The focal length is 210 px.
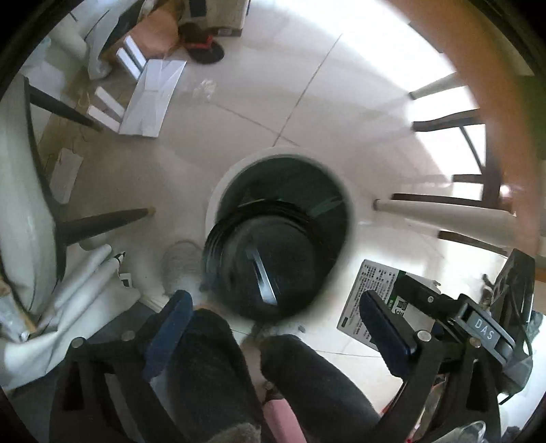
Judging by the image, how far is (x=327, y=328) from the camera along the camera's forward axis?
2.441 ft

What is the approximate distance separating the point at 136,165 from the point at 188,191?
0.605 feet

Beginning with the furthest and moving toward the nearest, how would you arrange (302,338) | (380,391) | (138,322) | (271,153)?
1. (380,391)
2. (302,338)
3. (138,322)
4. (271,153)

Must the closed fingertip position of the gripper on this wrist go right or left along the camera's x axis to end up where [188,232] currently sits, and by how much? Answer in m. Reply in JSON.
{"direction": "left", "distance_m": 0.253}

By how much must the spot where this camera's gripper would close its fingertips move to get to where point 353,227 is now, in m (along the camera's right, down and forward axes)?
(0.139, -0.039, 0.236)

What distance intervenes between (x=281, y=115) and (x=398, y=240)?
2.139 ft

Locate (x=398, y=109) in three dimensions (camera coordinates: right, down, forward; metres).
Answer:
(0.504, -0.505, 0.667)

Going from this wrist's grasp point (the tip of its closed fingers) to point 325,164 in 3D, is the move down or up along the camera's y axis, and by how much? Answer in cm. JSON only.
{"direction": "up", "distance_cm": 14.7}

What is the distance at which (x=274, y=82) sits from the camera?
541 millimetres

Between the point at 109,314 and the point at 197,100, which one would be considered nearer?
the point at 109,314

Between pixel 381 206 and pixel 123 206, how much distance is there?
81.6 centimetres

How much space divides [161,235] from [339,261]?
478 mm

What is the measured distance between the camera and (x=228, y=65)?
496 mm

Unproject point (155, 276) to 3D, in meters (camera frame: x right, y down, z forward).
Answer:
(-0.371, 0.142, 0.544)

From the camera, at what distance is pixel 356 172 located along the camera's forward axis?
2.164ft

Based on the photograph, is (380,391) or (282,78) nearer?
(282,78)

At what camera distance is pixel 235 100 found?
20.69 inches

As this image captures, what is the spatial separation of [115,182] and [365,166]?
0.81 metres

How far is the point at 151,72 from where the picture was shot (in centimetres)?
40.9

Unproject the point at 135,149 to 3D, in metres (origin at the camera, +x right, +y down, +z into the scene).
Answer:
(-0.414, -0.234, 0.473)

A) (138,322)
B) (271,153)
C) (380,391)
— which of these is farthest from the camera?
(380,391)

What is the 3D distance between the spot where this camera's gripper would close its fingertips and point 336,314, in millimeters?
717

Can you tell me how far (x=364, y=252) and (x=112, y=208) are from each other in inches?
33.85

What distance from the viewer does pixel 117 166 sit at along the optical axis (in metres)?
0.47

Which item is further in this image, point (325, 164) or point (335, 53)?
point (335, 53)

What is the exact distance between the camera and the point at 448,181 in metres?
0.82

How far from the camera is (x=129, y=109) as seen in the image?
0.42 metres
